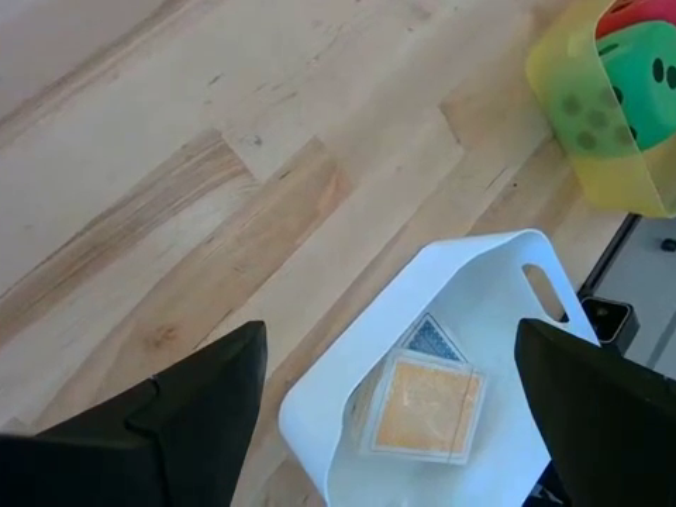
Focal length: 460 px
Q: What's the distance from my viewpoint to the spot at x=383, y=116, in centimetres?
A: 30.7cm.
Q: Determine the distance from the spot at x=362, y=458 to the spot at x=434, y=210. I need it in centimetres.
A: 17.5cm.
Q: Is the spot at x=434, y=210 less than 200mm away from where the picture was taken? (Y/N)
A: N.
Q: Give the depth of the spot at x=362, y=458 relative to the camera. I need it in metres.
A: 0.272m.
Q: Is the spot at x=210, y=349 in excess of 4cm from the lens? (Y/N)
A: Y.
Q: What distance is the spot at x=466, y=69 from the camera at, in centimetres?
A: 34.0cm.
